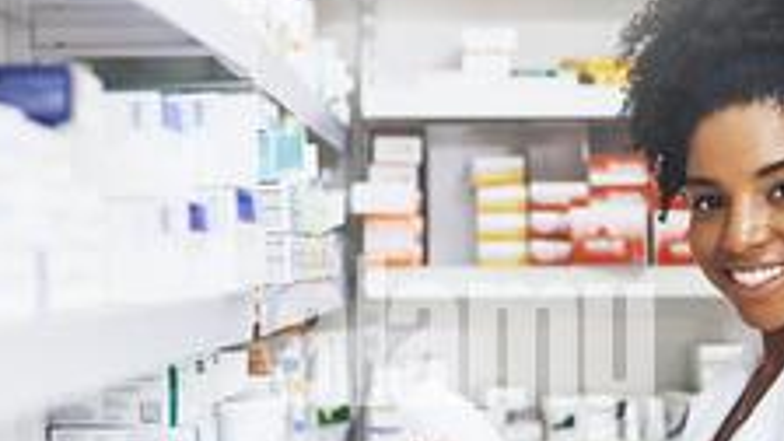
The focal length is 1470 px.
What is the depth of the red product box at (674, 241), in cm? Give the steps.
Endpoints: (672, 209), (672, 266)
True size ≈ 13.3 cm
Apparent size = 266 - 209 = 57 px
Distance from the camera = focal length · true size / apparent size = 1470 · 13.3 / 57 = 343.0 cm
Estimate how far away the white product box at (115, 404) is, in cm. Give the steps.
Endpoints: (49, 415), (165, 411)
True size ≈ 14.7 cm
Apparent size = √((165 - 49)² + (415 - 411)²) = 116 px
Distance from the camera = focal length · true size / apparent size = 1470 · 14.7 / 116 = 186.3 cm
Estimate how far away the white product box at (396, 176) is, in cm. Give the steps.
Endpoints: (367, 174), (420, 176)
True size ≈ 12.7 cm
Apparent size = √((420 - 367)² + (176 - 174)²) = 53 px
Distance from the camera = focal length · true size / apparent size = 1470 · 12.7 / 53 = 352.2 cm
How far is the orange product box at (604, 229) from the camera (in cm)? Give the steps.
Endpoints: (570, 228), (648, 228)
True size ≈ 17.8 cm
Apparent size = 648 - 570 = 78 px
Distance from the camera = focal length · true size / apparent size = 1470 · 17.8 / 78 = 335.5 cm
